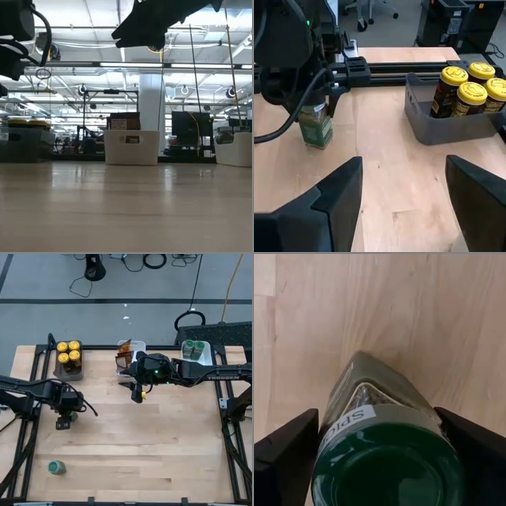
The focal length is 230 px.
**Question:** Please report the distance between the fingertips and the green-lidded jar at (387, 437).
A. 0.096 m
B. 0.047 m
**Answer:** B. 0.047 m

